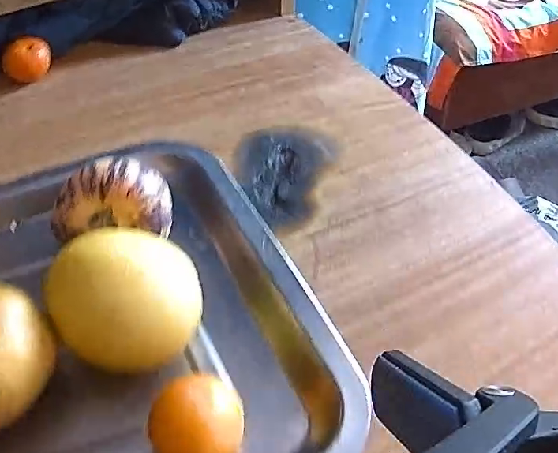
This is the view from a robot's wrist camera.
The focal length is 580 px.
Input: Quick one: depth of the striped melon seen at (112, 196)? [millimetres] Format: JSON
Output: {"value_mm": 237}
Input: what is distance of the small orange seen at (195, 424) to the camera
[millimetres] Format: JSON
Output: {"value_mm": 186}
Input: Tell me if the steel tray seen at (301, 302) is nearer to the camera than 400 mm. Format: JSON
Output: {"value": true}
